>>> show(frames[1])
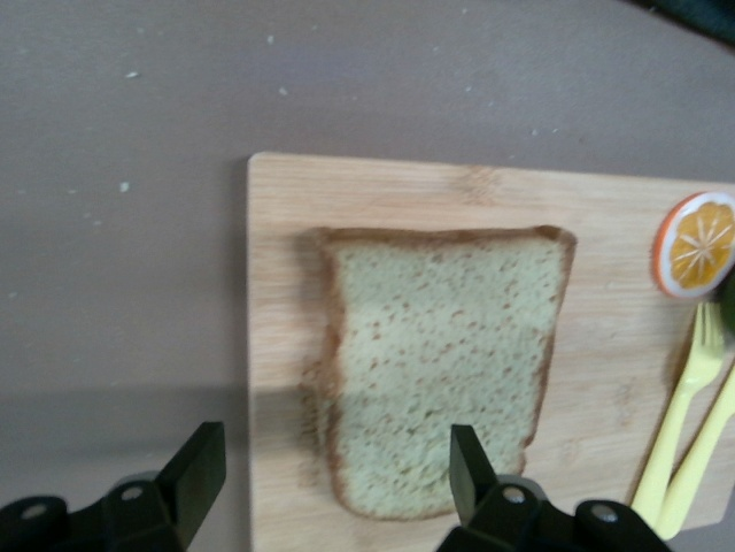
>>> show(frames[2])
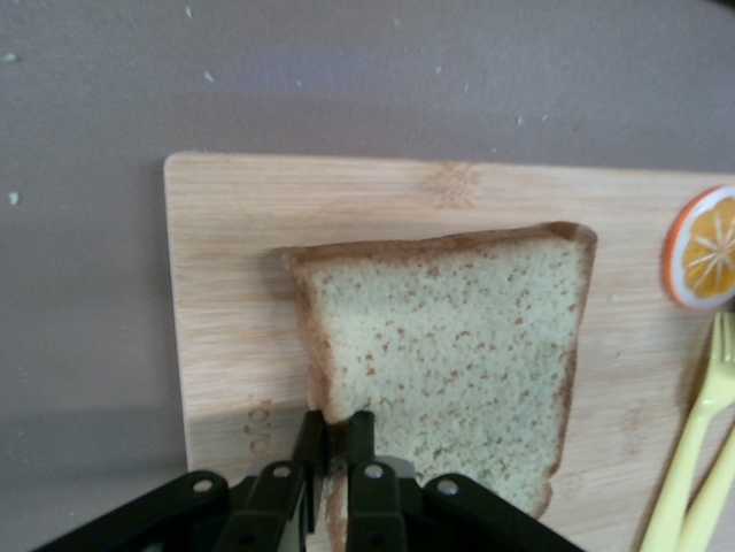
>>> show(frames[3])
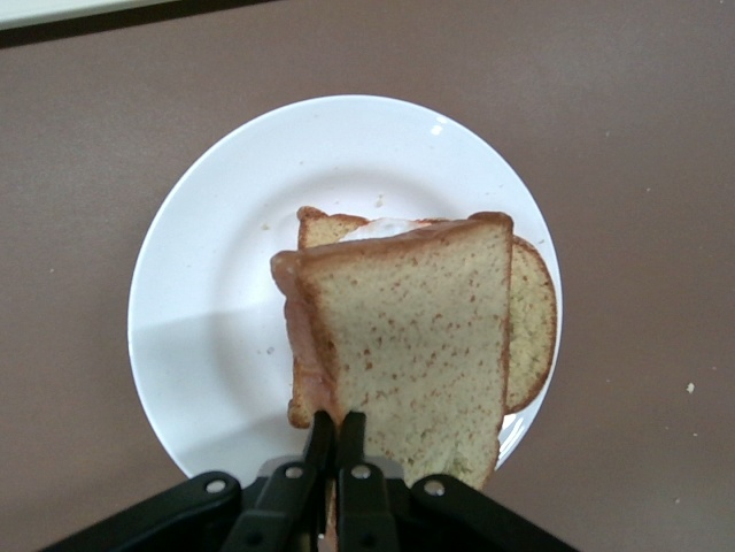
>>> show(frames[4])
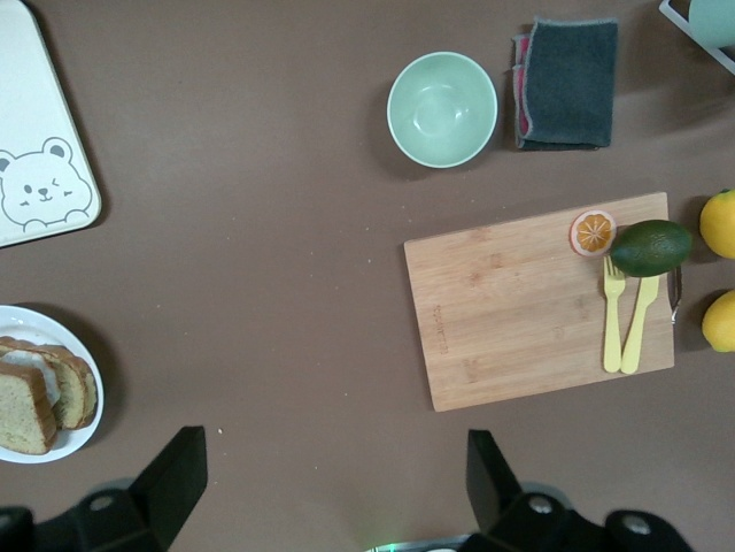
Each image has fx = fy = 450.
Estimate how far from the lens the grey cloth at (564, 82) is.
19.9 inches.
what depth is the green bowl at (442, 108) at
20.3 inches.
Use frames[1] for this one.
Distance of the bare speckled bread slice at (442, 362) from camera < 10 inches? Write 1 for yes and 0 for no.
1
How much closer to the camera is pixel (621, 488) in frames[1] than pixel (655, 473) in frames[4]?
14.3 inches.
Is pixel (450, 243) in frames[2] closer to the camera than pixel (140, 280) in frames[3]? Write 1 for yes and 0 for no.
1
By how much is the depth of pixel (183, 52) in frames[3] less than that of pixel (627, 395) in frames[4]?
15.2 inches.
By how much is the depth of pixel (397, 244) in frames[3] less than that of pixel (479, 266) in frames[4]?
15.4 inches.
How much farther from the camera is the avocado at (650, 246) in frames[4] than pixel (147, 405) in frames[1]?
11.8 inches.
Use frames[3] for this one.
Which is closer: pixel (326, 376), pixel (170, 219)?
Pixel (326, 376).
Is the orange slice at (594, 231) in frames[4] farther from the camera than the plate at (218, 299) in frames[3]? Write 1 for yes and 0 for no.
1
